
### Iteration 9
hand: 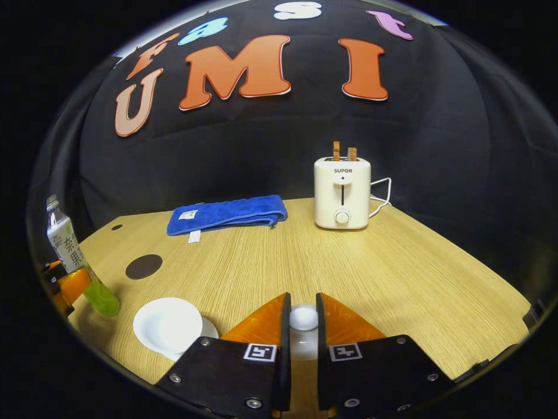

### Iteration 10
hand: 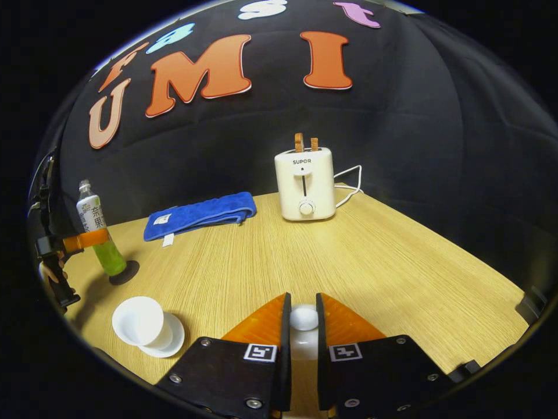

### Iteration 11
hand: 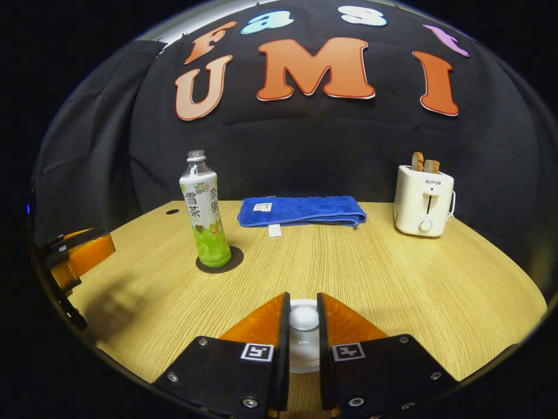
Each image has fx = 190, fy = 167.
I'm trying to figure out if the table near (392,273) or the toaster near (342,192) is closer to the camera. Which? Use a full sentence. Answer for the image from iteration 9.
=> The table near (392,273) and the toaster near (342,192) differ in depth, and the closer of them is the table.
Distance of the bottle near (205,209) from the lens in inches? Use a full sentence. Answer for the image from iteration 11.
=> The z-distance from the camera to the bottle near (205,209) is 11.1 inches.
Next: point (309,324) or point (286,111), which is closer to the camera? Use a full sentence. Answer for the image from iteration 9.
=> Comparing point (309,324) and point (286,111), the smaller distance from the camera belongs to point (309,324).
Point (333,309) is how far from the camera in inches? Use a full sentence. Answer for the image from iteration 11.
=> The camera is separated from point (333,309) by 4.4 inches.
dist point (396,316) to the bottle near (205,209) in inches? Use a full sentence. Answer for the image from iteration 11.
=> The distance from point (396,316) to the bottle near (205,209) is 12.8 inches.
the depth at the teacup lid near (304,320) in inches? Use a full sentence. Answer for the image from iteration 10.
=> The camera is separated from the teacup lid near (304,320) by 4.3 inches.
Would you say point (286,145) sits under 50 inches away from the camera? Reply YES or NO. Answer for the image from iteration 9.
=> YES.
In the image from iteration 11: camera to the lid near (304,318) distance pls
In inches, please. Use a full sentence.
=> Relative to the camera, the lid near (304,318) sits at a depth of 4.4 inches.
